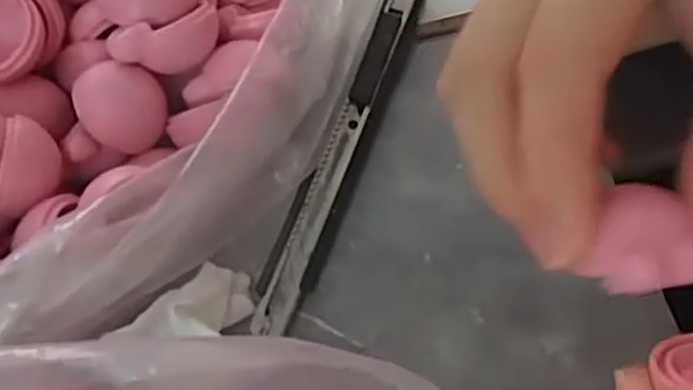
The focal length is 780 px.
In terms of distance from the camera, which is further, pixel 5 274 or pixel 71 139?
pixel 71 139

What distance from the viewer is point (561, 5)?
167 millimetres

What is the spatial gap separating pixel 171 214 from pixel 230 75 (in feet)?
0.160

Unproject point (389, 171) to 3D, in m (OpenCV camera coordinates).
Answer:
(0.014, -0.008, 0.248)

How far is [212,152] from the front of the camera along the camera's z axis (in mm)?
217

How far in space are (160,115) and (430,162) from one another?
0.281 feet

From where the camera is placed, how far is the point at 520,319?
224mm

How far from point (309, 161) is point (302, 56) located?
3.3 cm

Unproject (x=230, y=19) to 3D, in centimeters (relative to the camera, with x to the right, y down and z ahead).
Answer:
(-3.7, -5.7, 25.0)

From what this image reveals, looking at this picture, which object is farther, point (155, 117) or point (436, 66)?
point (436, 66)

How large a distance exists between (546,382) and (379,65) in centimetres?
11.3

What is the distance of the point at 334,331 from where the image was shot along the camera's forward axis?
0.226 meters

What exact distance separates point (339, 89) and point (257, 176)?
0.042 meters

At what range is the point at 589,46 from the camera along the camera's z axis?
161 mm

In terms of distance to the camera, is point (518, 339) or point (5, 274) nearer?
point (5, 274)

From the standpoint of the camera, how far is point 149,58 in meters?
0.231

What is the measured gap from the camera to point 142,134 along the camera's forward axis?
0.768 ft

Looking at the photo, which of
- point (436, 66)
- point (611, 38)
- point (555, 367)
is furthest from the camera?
point (436, 66)

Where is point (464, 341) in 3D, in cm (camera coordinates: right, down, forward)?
(3.4, 4.1, 22.2)

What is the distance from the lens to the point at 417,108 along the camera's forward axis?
0.262m

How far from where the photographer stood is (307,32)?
24.4cm

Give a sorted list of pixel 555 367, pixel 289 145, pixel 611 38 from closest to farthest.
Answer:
pixel 611 38, pixel 555 367, pixel 289 145

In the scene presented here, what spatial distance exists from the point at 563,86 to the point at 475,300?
8.5 cm
